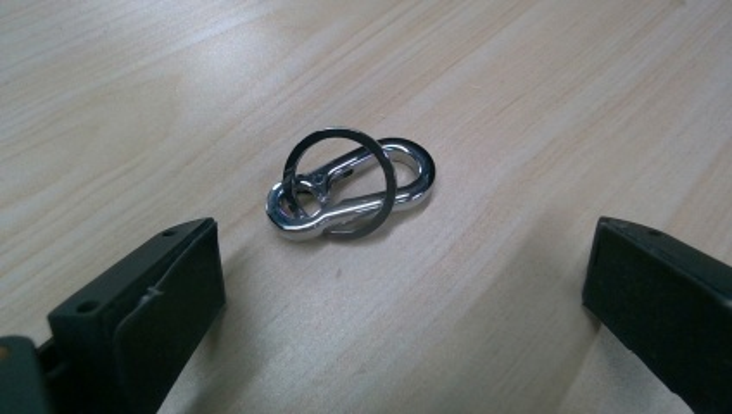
Report the depth value at the worktop at 537,112. A rough figure will do. Reply in plain English.
=> Measured from the camera, the worktop at 537,112 is 12 cm away.
What's the camera's distance to the clip at 406,178? A rough figure will do. Reply in plain English.
=> The camera is separated from the clip at 406,178 by 11 cm.
Does the spot at pixel 605,371 lie farther from the camera than the spot at pixel 437,61?
=> No
